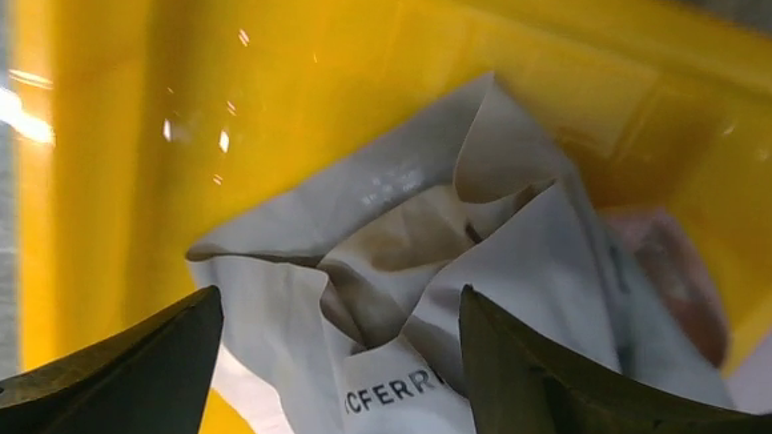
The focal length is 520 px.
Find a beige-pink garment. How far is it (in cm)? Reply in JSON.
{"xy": [686, 278], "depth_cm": 18.9}
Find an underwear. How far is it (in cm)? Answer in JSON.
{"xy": [519, 238], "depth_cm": 16.9}
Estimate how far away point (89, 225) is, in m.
0.17
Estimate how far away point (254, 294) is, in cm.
22.3
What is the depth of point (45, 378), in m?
0.08
